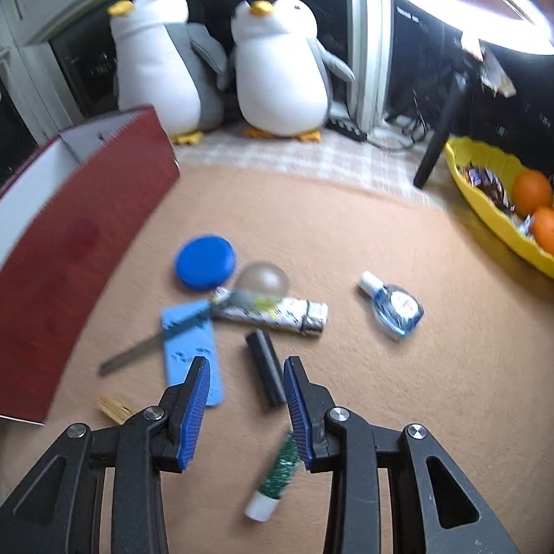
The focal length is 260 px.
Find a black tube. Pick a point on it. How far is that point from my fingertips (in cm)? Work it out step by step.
Where the fingertips would meet: pixel (248, 368), depth ≈ 12.9 cm
Black tube: pixel (266, 368), depth ≈ 16.0 cm
Ahead = object depth − fingertip depth = 16.0 − 12.9 = 3.1 cm
Right of the fingertips ≈ 1.2 cm
Down from the fingertips ≈ 0.9 cm
Total distance = √(ahead² + right² + down²) = √(3.1² + 1.2² + 0.9²) = 3.4 cm
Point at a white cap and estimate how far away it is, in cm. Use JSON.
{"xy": [262, 506], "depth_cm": 11.8}
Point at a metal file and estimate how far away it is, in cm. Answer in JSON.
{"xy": [134, 351], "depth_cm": 18.7}
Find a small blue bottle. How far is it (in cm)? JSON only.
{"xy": [393, 307], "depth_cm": 16.3}
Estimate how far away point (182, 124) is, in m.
0.309
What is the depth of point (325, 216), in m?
0.229
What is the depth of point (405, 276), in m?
0.190
